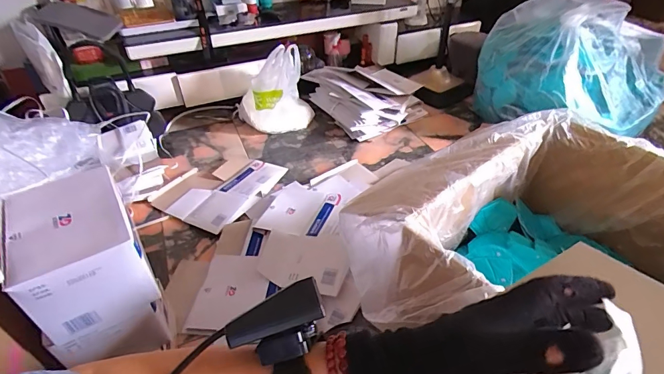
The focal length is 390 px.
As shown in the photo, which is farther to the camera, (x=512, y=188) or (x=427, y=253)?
(x=512, y=188)

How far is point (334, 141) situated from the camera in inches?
71.00

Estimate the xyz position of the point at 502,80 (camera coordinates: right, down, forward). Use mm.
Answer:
(762, -475, 1747)

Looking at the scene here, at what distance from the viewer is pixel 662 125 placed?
5.920 ft

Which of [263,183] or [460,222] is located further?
[263,183]

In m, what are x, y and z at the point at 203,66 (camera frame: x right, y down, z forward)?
(-0.585, -0.546, 1.773)

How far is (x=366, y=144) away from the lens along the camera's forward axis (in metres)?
1.765

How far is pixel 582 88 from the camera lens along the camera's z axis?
1.587 m

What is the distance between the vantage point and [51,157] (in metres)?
1.412

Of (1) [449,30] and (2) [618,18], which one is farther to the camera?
(1) [449,30]

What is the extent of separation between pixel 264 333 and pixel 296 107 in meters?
1.645

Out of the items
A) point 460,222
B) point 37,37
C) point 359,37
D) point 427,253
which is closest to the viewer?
point 427,253

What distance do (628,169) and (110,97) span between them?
177.6cm

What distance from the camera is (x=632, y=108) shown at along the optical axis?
1.649 m

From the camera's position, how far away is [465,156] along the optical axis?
84.3cm

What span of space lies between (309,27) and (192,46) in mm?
570

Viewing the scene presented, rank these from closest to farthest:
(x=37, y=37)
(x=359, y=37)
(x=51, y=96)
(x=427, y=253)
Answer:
(x=427, y=253)
(x=37, y=37)
(x=51, y=96)
(x=359, y=37)

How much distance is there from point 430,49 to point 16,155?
6.549ft

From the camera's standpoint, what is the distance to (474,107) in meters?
1.899

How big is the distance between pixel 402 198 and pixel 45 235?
65.4 cm

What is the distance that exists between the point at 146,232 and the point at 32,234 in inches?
27.41

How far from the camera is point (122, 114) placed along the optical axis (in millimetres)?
1596

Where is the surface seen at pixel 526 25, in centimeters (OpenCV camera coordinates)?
(86.2, -71.4, 173.0)
